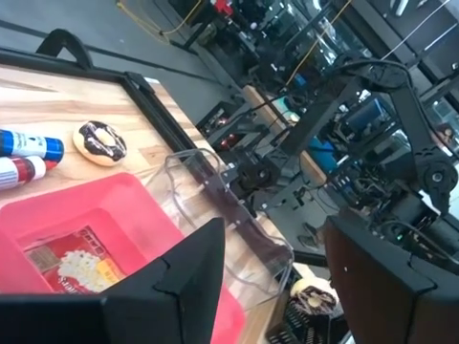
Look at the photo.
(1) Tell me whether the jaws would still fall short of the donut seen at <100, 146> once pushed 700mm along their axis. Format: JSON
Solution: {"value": false}
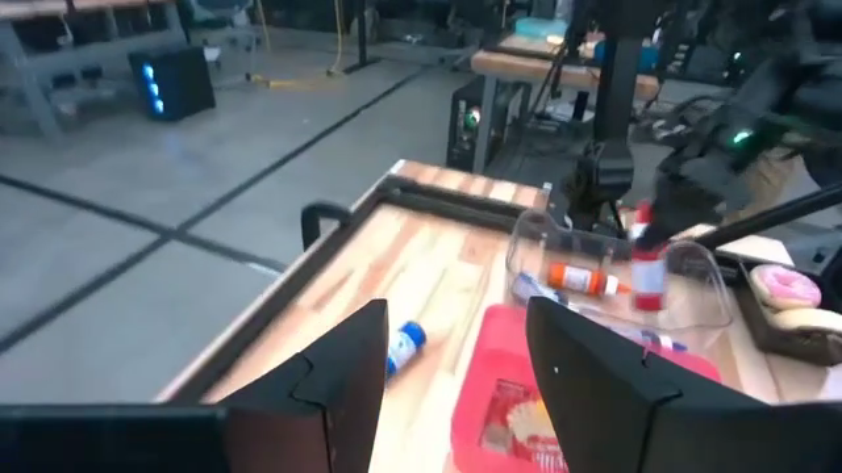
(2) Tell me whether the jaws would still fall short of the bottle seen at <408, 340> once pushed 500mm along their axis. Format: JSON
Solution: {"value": false}
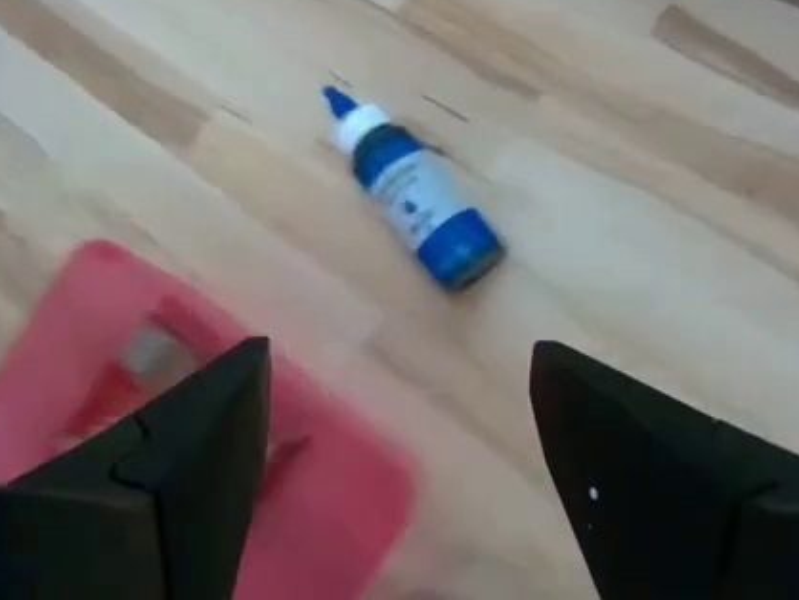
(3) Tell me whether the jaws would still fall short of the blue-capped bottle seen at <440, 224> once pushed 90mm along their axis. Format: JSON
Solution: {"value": true}
